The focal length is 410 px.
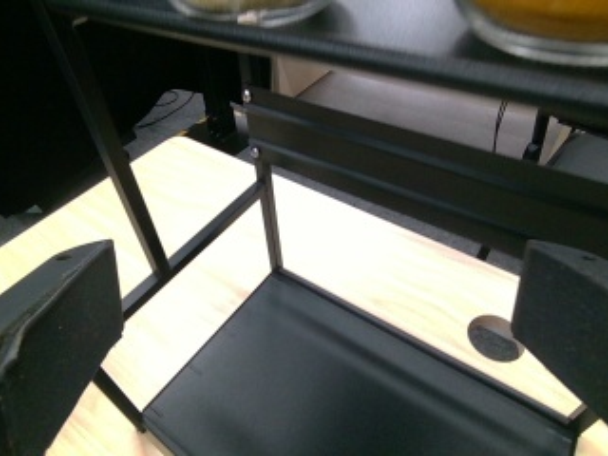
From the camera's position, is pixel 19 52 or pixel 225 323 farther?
pixel 19 52

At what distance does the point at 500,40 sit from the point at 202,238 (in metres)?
0.24

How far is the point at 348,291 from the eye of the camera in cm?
41.6

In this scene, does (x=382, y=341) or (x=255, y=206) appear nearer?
(x=382, y=341)

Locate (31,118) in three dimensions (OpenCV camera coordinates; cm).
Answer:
(-75.6, -30.3, 109.3)

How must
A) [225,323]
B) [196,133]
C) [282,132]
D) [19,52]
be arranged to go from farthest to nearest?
1. [196,133]
2. [19,52]
3. [225,323]
4. [282,132]

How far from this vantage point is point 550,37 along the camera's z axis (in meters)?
0.09

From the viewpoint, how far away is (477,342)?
0.38 meters

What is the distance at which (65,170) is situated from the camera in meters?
1.25

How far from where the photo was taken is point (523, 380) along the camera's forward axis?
1.132ft

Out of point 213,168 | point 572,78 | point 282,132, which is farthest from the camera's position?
point 213,168

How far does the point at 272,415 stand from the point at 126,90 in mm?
1599

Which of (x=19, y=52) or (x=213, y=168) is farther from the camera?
(x=19, y=52)

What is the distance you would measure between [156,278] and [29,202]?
3.901 feet

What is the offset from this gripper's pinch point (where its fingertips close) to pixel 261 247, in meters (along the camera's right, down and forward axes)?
(-0.050, 0.016, 0.351)

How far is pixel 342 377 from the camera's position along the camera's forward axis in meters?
0.34

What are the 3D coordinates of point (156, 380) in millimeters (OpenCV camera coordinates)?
(-128, 133, 352)

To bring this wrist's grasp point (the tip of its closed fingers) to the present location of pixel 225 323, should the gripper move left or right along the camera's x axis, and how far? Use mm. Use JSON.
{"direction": "left", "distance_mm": 76}

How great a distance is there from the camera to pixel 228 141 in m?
1.73

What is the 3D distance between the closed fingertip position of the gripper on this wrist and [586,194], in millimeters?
145

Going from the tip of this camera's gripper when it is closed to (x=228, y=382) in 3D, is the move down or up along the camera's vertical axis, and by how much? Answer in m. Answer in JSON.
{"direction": "down", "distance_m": 0.122}

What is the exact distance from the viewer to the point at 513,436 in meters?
0.31

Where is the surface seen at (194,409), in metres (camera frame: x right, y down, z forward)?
(-0.087, 0.145, 0.324)

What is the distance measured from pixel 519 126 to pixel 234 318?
1.67m

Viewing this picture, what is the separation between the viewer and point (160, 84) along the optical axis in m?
1.71

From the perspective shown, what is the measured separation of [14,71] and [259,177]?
3.402ft

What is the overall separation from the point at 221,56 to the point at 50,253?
1238mm
